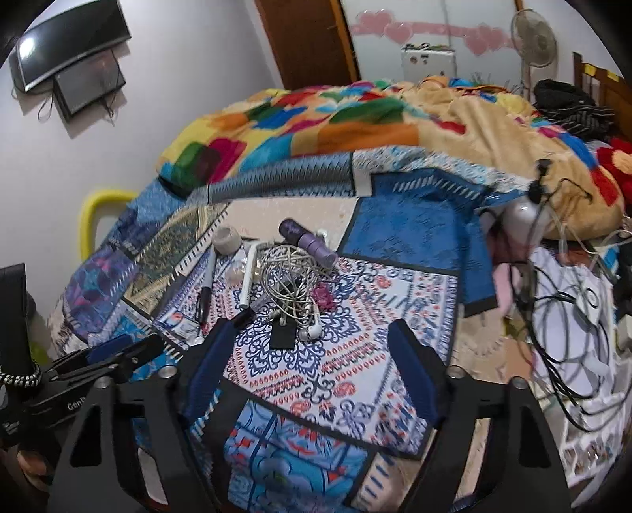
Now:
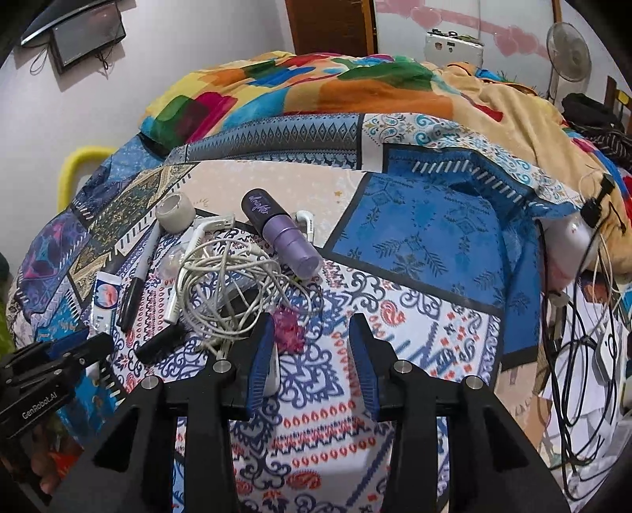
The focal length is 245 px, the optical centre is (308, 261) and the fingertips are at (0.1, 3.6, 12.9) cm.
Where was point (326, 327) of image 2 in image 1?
[344, 295]
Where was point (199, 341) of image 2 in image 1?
[264, 317]
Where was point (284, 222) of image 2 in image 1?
[311, 237]
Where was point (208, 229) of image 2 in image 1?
[258, 248]
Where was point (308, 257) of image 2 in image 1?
[328, 255]
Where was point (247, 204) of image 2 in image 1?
[283, 229]
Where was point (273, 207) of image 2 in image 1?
[301, 229]
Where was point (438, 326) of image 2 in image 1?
[413, 285]
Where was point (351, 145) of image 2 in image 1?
[346, 177]
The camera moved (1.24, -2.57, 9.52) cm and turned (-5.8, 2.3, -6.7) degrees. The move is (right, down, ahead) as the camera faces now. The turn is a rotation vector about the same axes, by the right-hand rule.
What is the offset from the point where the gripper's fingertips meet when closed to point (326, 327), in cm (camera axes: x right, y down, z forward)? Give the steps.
In image 1: (344, 295)
Lens distortion: small
Without the rotation = (344, 295) rotated by (5.8, -2.3, 6.7) degrees = (331, 273)
Parallax in y = 273 - 327 = -54 px
Pixels from centre = 273 - 261 = 12 px
Depth = (focal length * move down - pixels from centre * move ahead) / parallax = (245 * (-2.57) - 12 * 9.52) / (-54) = (-629.65 - 114.24) / (-54) = -743.89 / (-54) = 13.8 cm
Right of the camera = (x - centre x) * depth / focal length = (326 - 308) * 13.8 / 245 = 1.0 cm
Down from the camera = (y - centre y) * depth / focal length = (327 - 261) * 13.8 / 245 = 3.7 cm
From the fingertips = (right, down, depth) - fingertips = (1.0, 3.7, 13.8) - (0.1, 3.6, 12.9) = (0.9, 0.1, 0.9) cm
Would closing now pinch that exact spot? maybe
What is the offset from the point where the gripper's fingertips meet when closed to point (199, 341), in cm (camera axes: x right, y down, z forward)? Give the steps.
In image 1: (264, 317)
Lens distortion: too large to triangulate
Depth by eye ≈ 14.0 cm
Right of the camera ≈ -7.0 cm
Down from the camera ≈ 5.2 cm
From the fingertips = (right, down, depth) - fingertips = (-7.0, 5.2, 14.0) - (0.1, 3.6, 12.9) = (-7.1, 1.6, 1.1) cm
Would closing now pinch that exact spot? no
